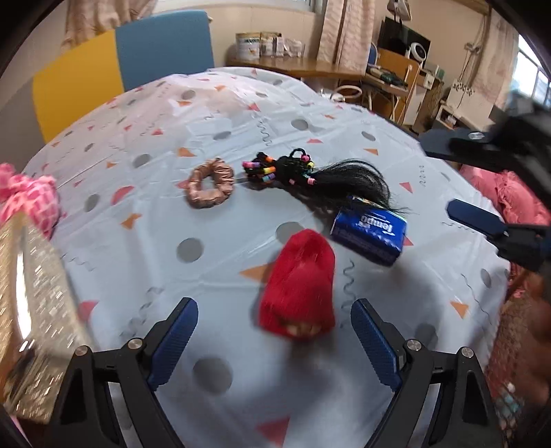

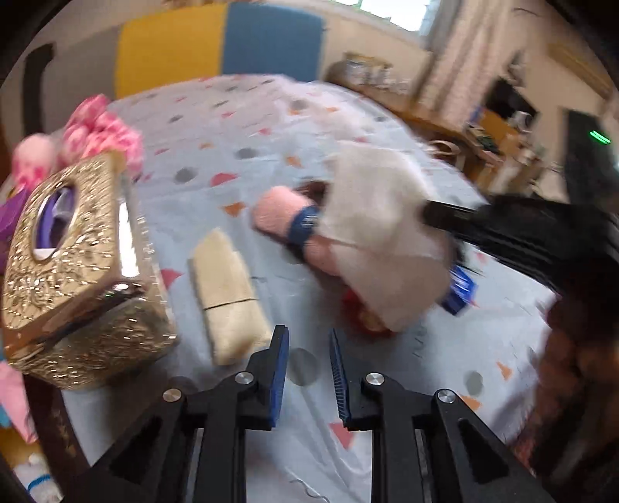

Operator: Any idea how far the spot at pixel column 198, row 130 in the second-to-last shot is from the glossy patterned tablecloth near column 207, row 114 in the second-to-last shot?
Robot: Measured in 3D, the distance from the spot at pixel column 198, row 130 in the second-to-last shot to the glossy patterned tablecloth near column 207, row 114 in the second-to-last shot is 2.2 in.
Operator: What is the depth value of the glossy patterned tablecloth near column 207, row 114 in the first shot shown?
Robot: The estimated depth of the glossy patterned tablecloth near column 207, row 114 in the first shot shown from the camera is 12.8 in.
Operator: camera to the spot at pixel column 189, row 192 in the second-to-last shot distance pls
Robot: The distance between the lens and the spot at pixel column 189, row 192 in the second-to-last shot is 8.6 in.
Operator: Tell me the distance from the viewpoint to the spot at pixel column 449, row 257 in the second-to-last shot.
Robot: The camera depth at the spot at pixel column 449, row 257 in the second-to-last shot is 7.7 in.
